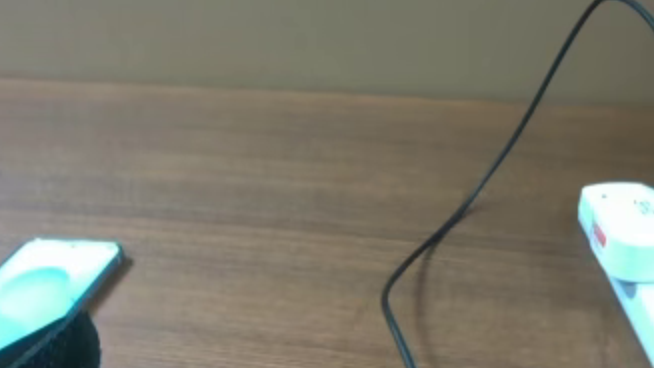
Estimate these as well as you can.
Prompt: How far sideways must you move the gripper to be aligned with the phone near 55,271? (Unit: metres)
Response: 0.218 to the left

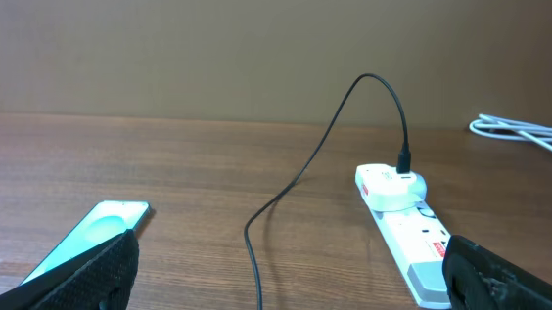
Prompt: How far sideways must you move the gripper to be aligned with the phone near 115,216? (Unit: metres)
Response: 0.209 to the left

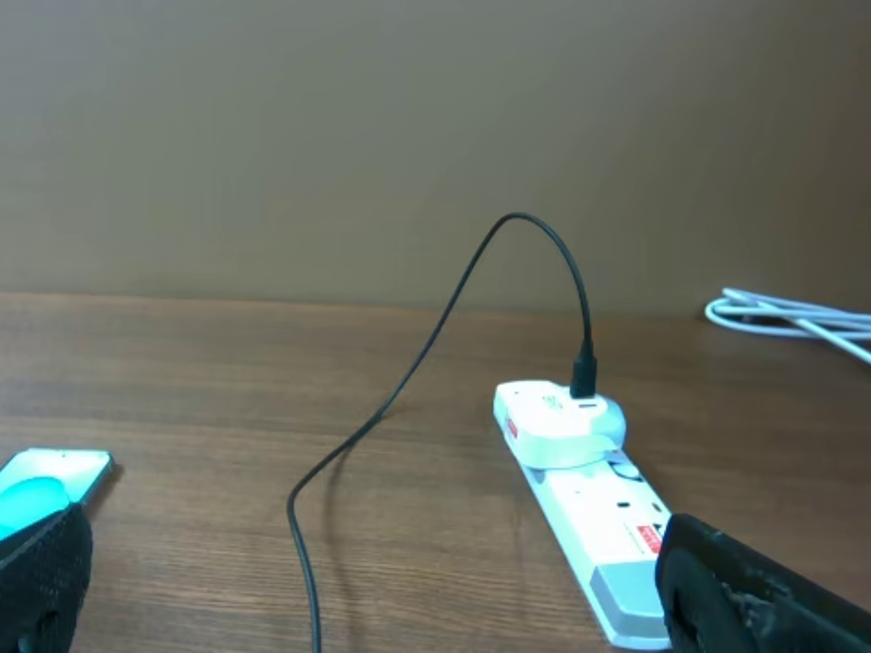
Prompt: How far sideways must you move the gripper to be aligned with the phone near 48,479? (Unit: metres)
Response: 0.207 to the left

